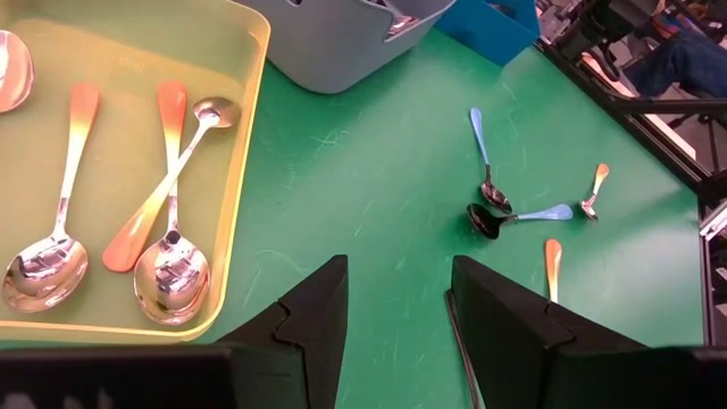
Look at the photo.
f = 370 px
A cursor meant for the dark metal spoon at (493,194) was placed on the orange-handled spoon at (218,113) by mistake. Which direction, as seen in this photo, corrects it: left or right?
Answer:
right
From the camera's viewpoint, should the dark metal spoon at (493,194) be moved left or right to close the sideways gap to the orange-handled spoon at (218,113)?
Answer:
left
